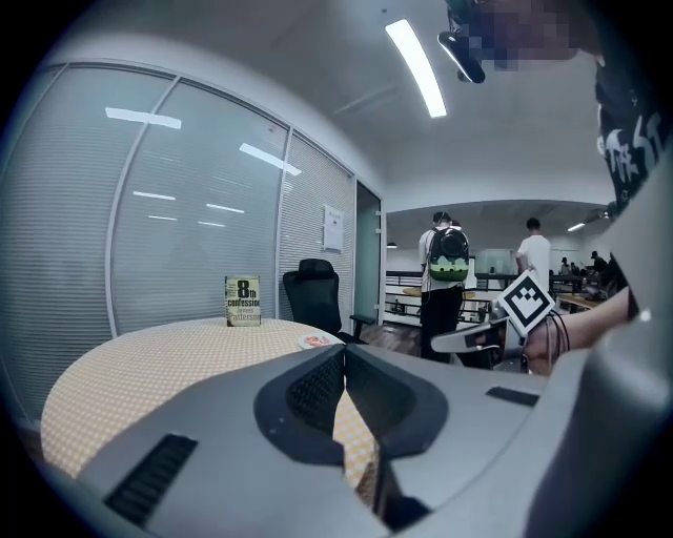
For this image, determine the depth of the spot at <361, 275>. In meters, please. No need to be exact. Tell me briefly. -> The spot at <361, 275> appears at a camera distance of 2.79 meters.
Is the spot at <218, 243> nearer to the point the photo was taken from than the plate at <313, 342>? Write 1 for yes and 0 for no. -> 0
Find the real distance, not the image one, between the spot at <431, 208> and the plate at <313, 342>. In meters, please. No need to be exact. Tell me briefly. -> The Euclidean distance from the spot at <431, 208> to the plate at <313, 342> measures 2.85 meters.
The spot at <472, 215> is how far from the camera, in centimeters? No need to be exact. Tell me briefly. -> The z-distance from the camera to the spot at <472, 215> is 298 centimeters.
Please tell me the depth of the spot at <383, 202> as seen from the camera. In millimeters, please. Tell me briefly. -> In camera coordinates, the spot at <383, 202> has a depth of 2813 millimeters.
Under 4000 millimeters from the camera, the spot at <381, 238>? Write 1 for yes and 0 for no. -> 1
